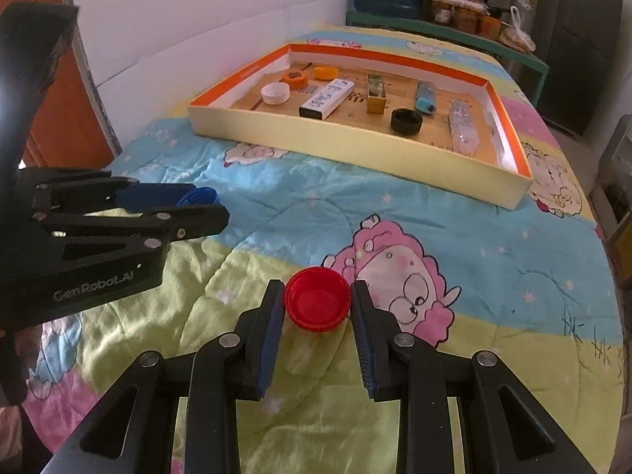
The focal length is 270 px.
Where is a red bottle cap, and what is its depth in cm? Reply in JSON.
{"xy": [318, 300], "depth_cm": 11.8}
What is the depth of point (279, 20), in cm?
45.9
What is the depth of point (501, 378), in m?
0.051
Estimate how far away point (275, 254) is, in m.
0.156
